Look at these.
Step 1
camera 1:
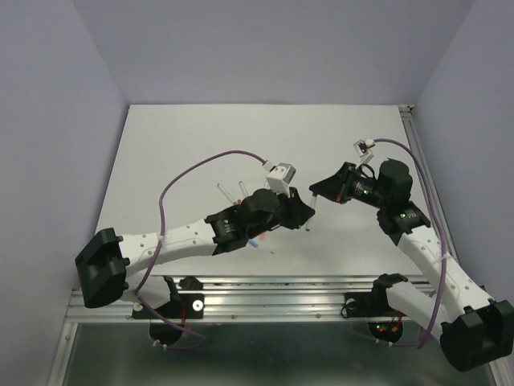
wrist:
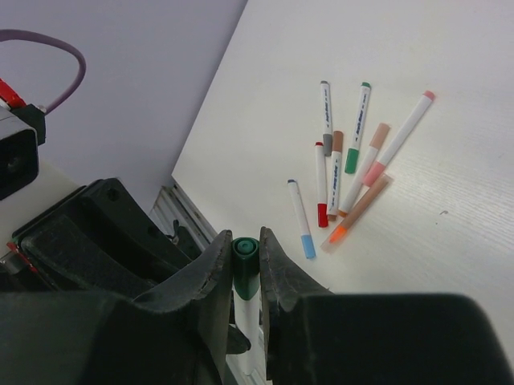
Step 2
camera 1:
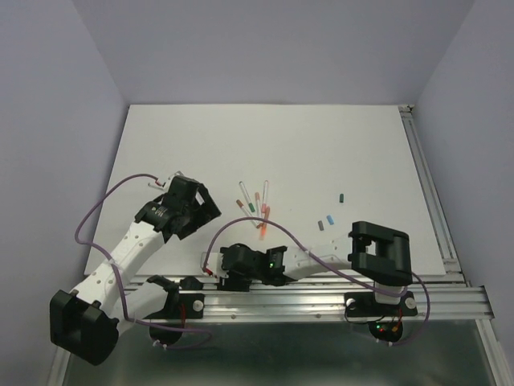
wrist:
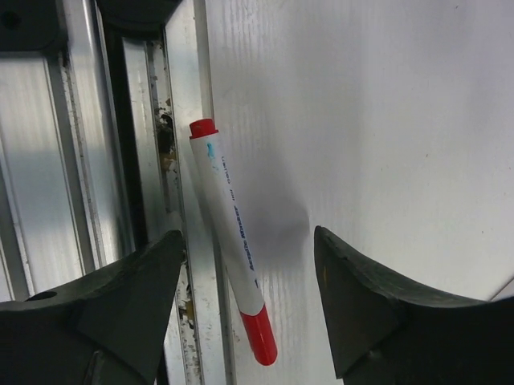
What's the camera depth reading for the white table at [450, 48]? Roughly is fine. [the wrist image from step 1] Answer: Close to 13 in.
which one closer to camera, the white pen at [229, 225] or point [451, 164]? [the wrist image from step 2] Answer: The white pen at [229, 225] is the nearer one.
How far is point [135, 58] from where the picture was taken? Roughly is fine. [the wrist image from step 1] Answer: I'd estimate 27 in.
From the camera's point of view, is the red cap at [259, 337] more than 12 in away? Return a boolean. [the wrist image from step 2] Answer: False
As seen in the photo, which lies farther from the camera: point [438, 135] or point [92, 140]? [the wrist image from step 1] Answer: Looks like point [92, 140].
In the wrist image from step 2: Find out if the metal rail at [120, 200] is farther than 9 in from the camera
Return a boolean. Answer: False
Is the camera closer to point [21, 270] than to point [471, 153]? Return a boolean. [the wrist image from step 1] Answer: True
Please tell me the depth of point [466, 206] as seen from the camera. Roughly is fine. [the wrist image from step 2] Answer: The depth is 7 in.
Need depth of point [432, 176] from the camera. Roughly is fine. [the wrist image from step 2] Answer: Around 7 in.
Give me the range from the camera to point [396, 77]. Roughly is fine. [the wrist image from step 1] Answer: It's roughly 15 in from the lens.
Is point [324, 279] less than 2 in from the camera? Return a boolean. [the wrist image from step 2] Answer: False
